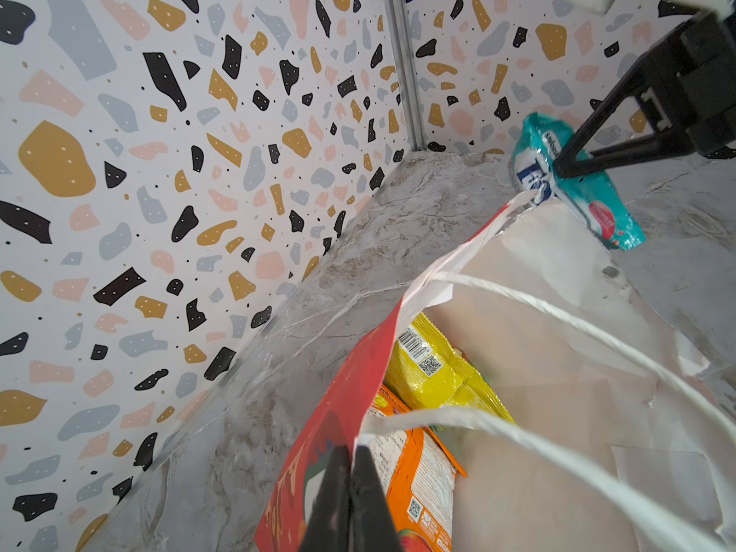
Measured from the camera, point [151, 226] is 39 centimetres away.
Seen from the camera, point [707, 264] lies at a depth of 39 centimetres.
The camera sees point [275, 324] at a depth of 53 centimetres.
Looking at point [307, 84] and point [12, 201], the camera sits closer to point [12, 201].
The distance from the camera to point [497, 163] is 65 centimetres.
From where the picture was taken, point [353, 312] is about 50 centimetres away.
